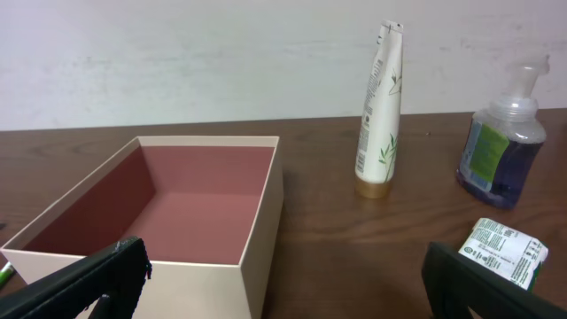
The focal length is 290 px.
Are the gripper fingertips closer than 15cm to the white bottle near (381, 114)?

no

